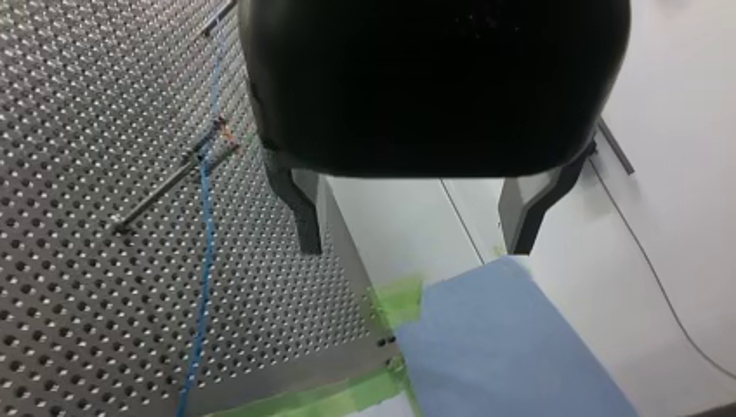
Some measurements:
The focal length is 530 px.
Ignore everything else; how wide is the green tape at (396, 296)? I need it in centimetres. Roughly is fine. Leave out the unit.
7
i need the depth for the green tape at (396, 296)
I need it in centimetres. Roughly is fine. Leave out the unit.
84
